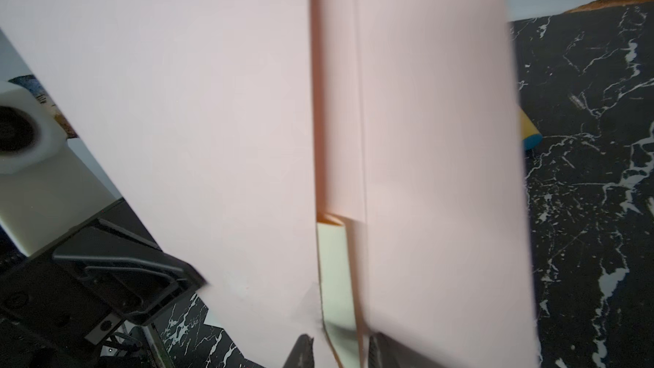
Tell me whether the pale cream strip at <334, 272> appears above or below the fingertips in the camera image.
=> Above
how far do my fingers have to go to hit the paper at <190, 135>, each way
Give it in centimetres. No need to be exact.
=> Left by 4 cm; up by 7 cm; forward by 1 cm
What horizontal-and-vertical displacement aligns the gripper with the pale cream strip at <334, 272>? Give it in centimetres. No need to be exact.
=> Left by 0 cm; up by 4 cm
